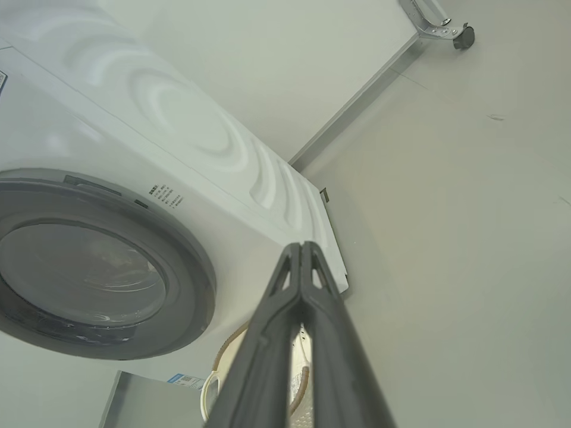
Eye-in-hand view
(1) Distance of pixel x=211, y=181 from the lens?
Solution: 19.6 inches.
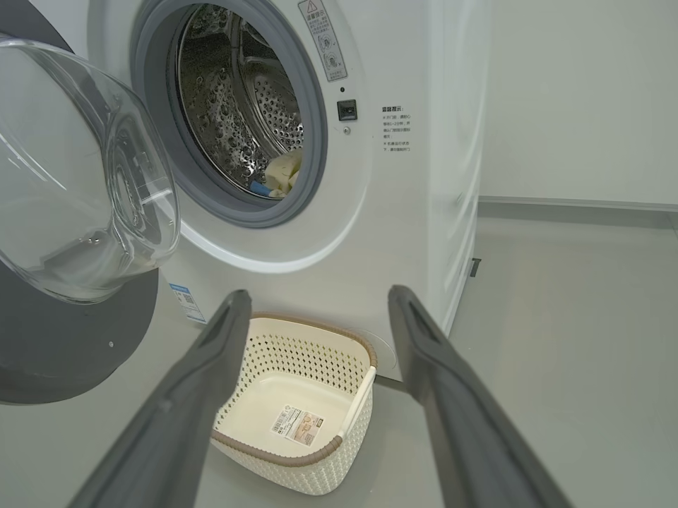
(2) Distance of pixel x=329, y=176 from the lens?
Solution: 17.0 inches.
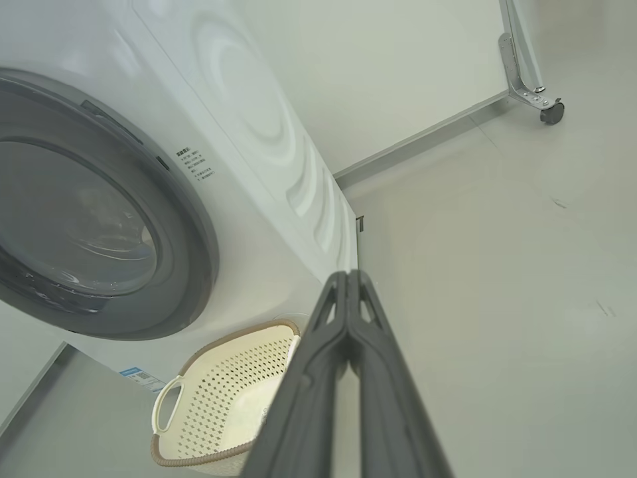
(3) Distance of pixel x=371, y=30 from the lens?
Solution: 34.3 inches.
